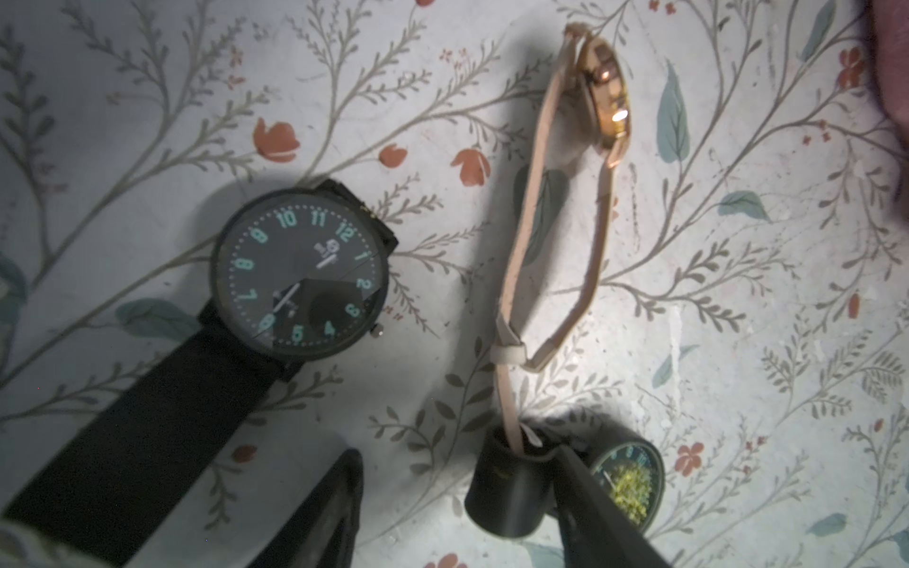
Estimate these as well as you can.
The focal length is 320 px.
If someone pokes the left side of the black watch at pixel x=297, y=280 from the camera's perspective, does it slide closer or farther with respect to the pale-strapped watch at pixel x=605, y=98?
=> Closer.
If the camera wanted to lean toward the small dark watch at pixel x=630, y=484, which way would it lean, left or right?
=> Right.
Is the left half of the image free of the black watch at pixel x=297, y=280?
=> No.
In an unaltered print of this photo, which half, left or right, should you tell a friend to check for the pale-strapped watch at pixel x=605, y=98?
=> Right.
